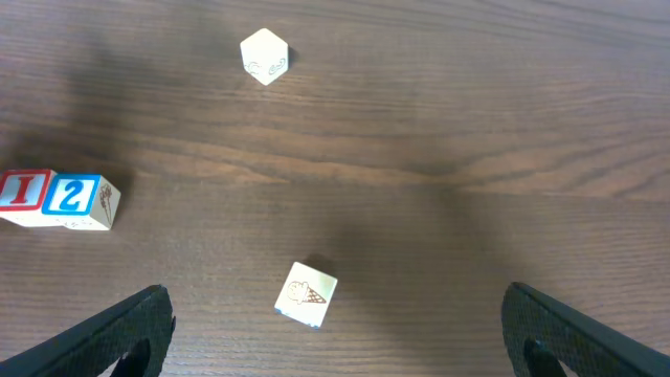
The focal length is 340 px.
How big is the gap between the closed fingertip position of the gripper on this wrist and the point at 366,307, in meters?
0.152

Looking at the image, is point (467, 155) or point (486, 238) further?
point (467, 155)

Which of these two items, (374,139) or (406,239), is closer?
(406,239)

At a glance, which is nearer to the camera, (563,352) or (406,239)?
(563,352)

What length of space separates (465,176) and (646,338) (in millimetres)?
172

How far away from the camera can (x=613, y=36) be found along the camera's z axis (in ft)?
1.288

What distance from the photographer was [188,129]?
0.927 feet

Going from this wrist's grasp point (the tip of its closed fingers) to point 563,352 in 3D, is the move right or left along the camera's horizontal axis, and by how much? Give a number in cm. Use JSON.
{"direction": "right", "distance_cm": 4.5}

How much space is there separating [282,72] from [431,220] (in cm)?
18.8

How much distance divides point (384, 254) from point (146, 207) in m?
0.181

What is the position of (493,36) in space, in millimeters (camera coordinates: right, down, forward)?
(178, -166, 371)

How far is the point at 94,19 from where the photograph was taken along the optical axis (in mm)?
324

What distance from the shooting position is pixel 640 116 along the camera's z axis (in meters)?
0.341

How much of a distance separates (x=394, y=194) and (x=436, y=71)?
0.482 feet

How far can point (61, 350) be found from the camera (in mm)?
64

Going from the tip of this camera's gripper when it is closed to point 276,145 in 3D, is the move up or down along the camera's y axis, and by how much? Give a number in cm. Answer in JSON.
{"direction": "up", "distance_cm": 7.0}

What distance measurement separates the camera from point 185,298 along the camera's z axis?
22.7 centimetres

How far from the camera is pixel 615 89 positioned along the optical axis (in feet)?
1.164

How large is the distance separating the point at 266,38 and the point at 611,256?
1.109ft

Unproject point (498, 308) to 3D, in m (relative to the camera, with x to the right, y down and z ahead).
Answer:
(0.121, 0.088, 0.245)

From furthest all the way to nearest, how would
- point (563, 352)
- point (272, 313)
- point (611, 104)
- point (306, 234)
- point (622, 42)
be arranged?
point (622, 42) > point (611, 104) > point (306, 234) > point (272, 313) > point (563, 352)

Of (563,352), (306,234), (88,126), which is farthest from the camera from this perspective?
(88,126)

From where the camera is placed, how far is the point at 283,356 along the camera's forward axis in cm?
21.8

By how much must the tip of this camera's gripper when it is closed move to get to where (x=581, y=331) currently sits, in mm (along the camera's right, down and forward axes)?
(48, -7, -30)

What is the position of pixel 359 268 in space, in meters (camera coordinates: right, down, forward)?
(0.020, 0.059, 0.247)

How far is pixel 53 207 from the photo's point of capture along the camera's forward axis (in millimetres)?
214

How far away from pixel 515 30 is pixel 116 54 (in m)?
0.413
